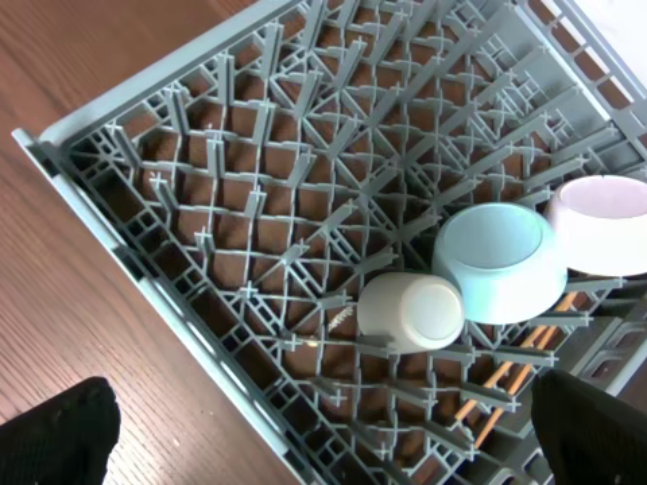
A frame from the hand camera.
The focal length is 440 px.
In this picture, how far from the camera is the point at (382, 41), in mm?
474 millimeters
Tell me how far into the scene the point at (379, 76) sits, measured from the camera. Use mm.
481 millimeters
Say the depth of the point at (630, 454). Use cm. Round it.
6 centimeters
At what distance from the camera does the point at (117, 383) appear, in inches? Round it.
15 inches
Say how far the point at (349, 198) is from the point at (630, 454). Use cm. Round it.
40 centimeters
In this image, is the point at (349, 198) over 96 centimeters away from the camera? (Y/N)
N
